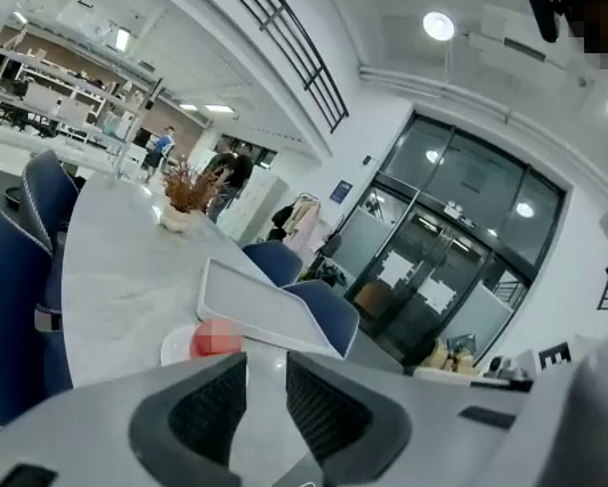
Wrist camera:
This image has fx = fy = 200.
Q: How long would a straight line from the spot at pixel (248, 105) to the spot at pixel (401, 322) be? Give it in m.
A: 5.12
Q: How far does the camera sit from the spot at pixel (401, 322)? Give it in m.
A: 3.28
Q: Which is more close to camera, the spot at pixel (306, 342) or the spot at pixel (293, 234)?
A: spot at pixel (306, 342)
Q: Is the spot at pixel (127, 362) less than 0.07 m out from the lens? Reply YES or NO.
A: NO
